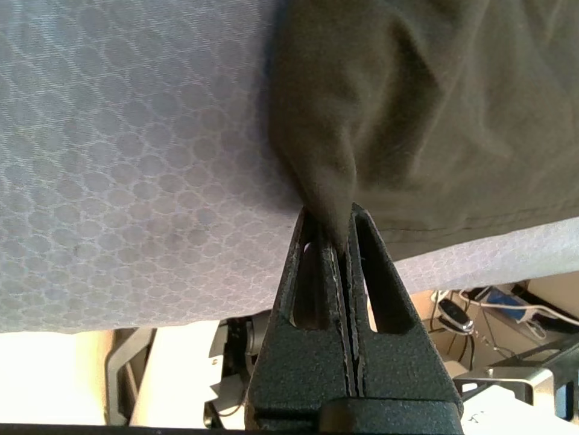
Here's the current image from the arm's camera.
Operator: Of the spot at 535,308 and the spot at 104,283, which is a longer way from the camera?
Robot: the spot at 535,308
Operator: Of the spot at 31,289 and the spot at 477,400, which is a longer way from the camera?
Robot: the spot at 477,400
Operator: Of the spot at 522,313 and the spot at 125,356, which is a longer way from the camera?
Robot: the spot at 522,313
Operator: Depth to the spot at 567,296, please. In inches, please.
Robot: 48.5 in
Operator: I'm wondering how far the spot at 125,356 is from the spot at 567,296. In inches, please.
Robot: 52.1 in
